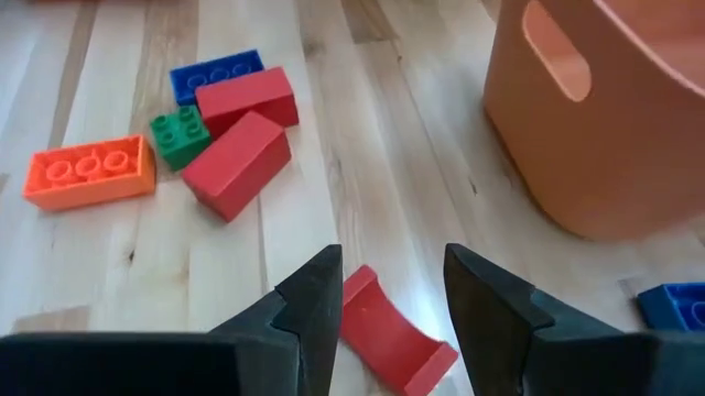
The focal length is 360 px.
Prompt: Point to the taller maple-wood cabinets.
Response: No taller maple-wood cabinets in view, so I can't say.

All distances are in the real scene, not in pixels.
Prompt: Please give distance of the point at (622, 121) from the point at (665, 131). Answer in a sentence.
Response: I'd say 1.6 centimetres.

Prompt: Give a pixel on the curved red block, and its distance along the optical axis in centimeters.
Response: (392, 332), 18.0 centimetres

